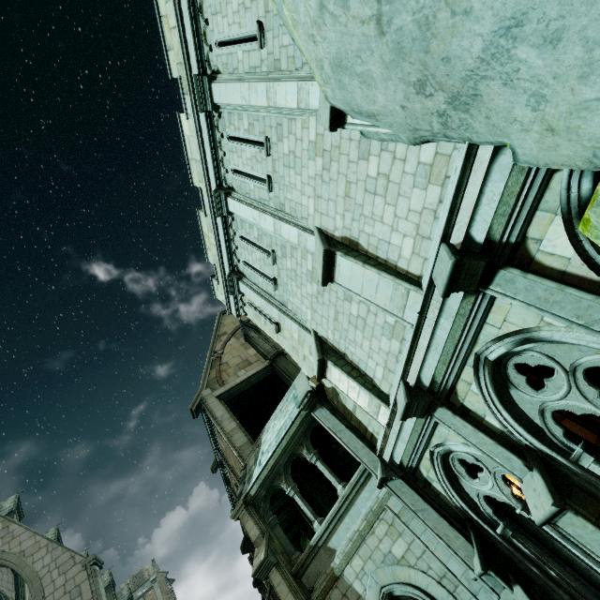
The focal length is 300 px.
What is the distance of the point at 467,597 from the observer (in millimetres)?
6859

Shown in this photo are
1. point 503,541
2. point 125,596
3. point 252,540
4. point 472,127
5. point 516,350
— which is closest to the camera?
point 472,127

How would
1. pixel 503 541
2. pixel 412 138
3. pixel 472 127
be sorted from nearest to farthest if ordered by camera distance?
pixel 472 127 → pixel 412 138 → pixel 503 541

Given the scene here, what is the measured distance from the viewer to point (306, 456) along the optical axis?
1032 cm

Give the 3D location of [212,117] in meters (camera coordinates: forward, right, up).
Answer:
(9.53, -2.78, 5.79)

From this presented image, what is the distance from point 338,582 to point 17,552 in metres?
15.7

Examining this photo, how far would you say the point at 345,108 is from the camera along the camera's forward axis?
444 cm

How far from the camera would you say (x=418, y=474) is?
7.96 metres

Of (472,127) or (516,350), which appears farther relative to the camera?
(516,350)

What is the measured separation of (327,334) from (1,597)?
23.8m

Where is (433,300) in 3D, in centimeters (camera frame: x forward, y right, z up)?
(518, 231, -1)

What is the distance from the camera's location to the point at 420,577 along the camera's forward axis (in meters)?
7.39

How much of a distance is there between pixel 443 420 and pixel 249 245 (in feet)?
26.8

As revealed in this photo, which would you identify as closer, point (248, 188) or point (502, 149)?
point (502, 149)

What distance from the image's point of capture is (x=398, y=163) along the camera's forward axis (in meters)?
5.12

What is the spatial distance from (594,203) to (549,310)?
141 centimetres

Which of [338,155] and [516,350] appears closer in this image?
[516,350]

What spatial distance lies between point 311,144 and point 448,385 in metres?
5.89

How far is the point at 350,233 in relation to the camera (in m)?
6.68

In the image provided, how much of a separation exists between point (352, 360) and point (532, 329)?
4494 mm

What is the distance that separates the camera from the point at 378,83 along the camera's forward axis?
369cm

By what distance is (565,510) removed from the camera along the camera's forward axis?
4.57 m

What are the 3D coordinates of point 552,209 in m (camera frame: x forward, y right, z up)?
(3.79, 3.19, 1.14)
